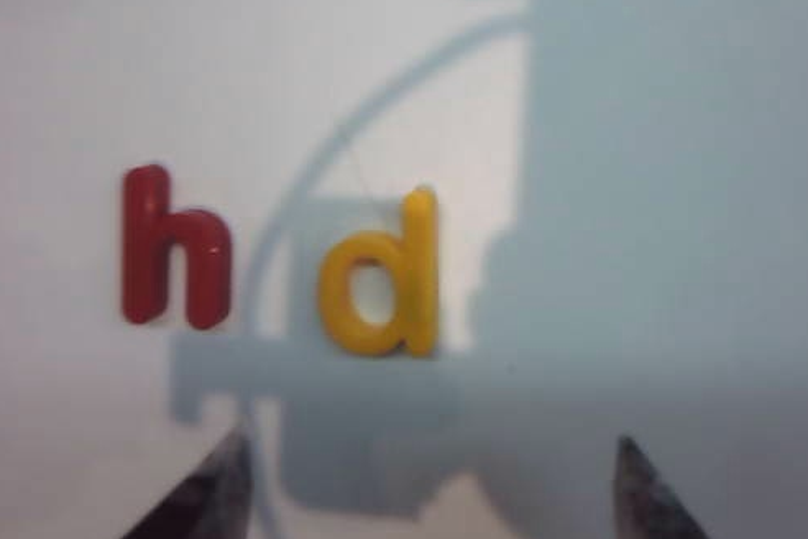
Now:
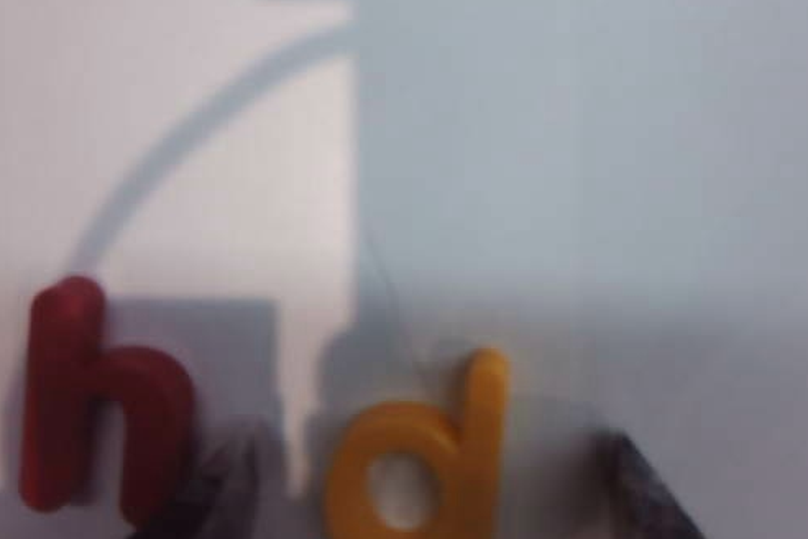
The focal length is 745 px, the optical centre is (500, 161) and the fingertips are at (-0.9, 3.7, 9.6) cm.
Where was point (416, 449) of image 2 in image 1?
[373, 253]
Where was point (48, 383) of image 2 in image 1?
[136, 231]
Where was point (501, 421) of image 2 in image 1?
[432, 235]
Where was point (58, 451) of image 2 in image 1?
[144, 275]
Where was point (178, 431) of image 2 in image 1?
[222, 263]
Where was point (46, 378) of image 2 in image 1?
[133, 231]
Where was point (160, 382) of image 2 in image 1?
[206, 225]
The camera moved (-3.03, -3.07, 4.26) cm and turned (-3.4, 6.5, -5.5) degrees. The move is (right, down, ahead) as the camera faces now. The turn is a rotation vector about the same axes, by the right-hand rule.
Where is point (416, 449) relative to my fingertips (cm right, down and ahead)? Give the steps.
In image 1: (373, 253)
Lens distortion: small
With the camera's turn undone = (373, 253) rotated by (3.4, -6.5, 5.5) degrees = (279, 193)
Shift in y = 193 - 449 = -256 px
Pixels from centre = 193 - 161 = 32 px
Depth = (focal length * move down - pixels from centre * move ahead) / shift = (745 * (-3.07) - 32 * 4.26) / (-256) = (-2287.15 - 136.32) / (-256) = -2423.47 / (-256) = 9.5 cm
Right of the camera = (x - centre x) * depth / focal length = (416 - 500) * 9.5 / 745 = -1.1 cm
Down from the camera = (y - centre y) * depth / focal length = (449 - 161) * 9.5 / 745 = 3.7 cm
Offset = (right, down, depth) - fingertips = (-1.1, 3.7, 9.5) - (-0.9, 3.7, 9.6) = (-0.2, 0.0, -0.1) cm
Between the fingers? yes
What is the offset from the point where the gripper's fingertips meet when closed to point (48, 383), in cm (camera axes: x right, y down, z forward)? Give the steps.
In image 1: (136, 231)
Lens distortion: small
With the camera's turn undone = (136, 231) rotated by (3.4, -6.5, 5.5) degrees = (23, 148)
Shift in y = 148 - 383 = -235 px
Pixels from centre = 148 - 161 = -13 px
Depth = (focal length * move down - pixels from centre * move ahead) / shift = (745 * (-3.07) - (-13) * 4.26) / (-235) = (-2287.15 - (-55.38)) / (-235) = -2231.77 / (-235) = 9.5 cm
Right of the camera = (x - centre x) * depth / focal length = (48 - 500) * 9.5 / 745 = -5.8 cm
Down from the camera = (y - centre y) * depth / focal length = (383 - 161) * 9.5 / 745 = 2.8 cm
Offset = (right, down, depth) - fingertips = (-5.8, 2.8, 9.5) - (-0.9, 3.7, 9.6) = (-4.9, -0.9, -0.1) cm
Between the fingers? maybe
